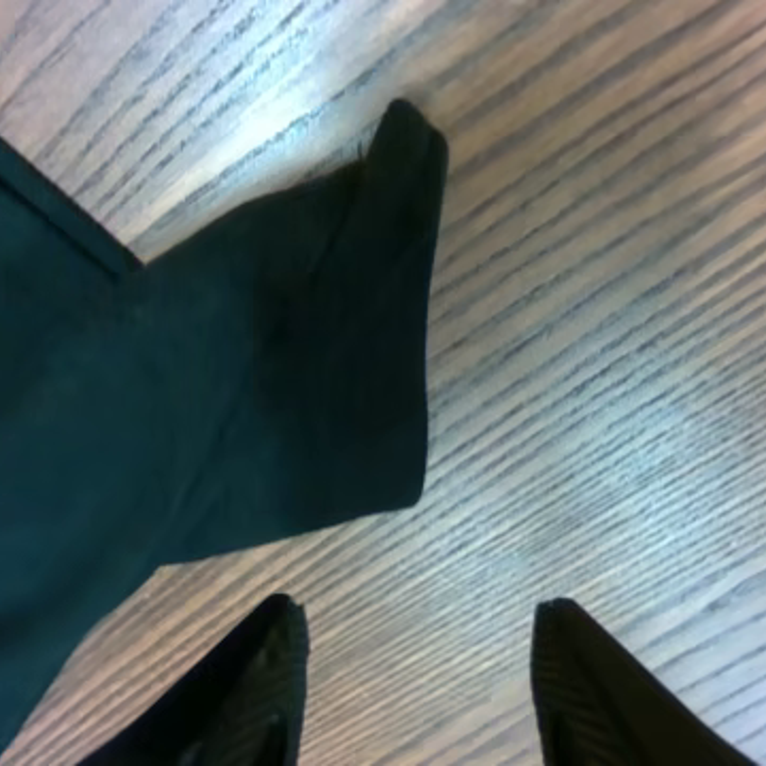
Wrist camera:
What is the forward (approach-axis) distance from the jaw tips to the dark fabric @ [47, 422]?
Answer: Roughly 2.7 in ahead of the tips.
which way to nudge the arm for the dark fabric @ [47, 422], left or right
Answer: Hmm, left.
